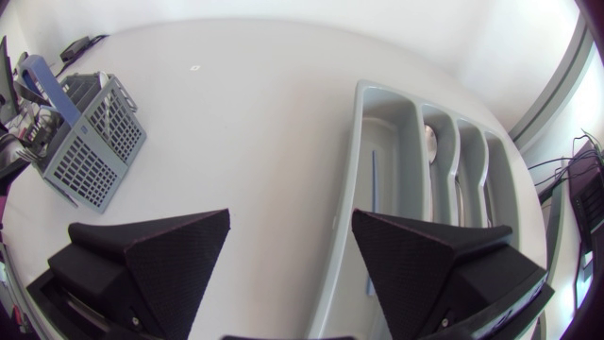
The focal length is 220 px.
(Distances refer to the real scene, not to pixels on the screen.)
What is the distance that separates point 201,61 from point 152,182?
0.270 m

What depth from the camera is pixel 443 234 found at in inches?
1.96

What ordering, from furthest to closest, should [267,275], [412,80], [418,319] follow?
[412,80]
[267,275]
[418,319]

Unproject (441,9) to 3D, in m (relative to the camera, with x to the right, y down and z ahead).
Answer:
(0.373, -0.377, 0.344)

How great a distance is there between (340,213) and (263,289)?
10.6cm

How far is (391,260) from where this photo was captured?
0.068 m

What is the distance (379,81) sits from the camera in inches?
14.30

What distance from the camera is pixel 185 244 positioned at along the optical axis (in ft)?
0.206

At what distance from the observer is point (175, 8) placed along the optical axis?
49.5 cm

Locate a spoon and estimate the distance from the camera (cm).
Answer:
(431,142), 26.0 cm

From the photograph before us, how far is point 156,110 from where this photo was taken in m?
0.301

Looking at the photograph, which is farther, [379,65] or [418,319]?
[379,65]

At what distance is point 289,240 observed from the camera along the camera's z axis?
0.209 m

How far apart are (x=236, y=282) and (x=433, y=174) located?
27.9 cm

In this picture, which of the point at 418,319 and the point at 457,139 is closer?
the point at 418,319

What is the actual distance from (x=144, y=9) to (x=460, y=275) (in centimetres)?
93.4

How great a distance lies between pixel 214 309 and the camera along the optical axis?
0.538ft

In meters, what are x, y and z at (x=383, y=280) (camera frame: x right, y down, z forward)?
(0.036, 0.049, 0.070)
